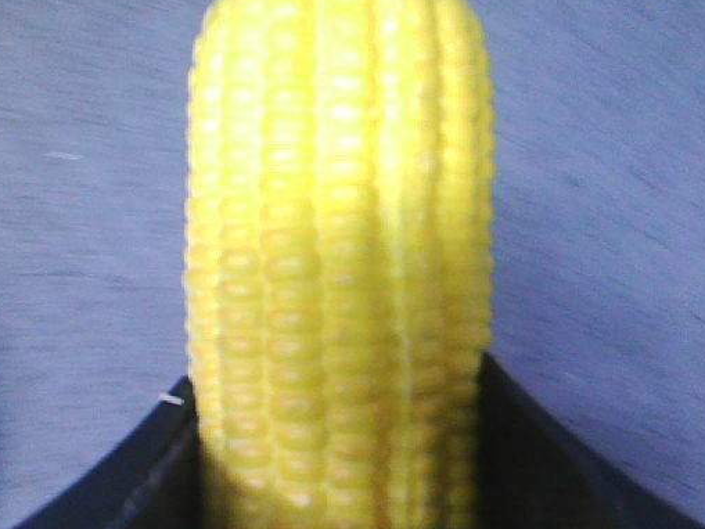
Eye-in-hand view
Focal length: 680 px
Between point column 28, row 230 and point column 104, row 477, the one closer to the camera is point column 104, row 477.
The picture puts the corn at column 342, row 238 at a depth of 9.3 cm.
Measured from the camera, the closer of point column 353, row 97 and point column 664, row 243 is point column 353, row 97.
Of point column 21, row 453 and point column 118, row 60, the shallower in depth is point column 21, row 453.
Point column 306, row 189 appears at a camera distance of 9.4 cm.
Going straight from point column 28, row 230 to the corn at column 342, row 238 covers 24.2 cm.
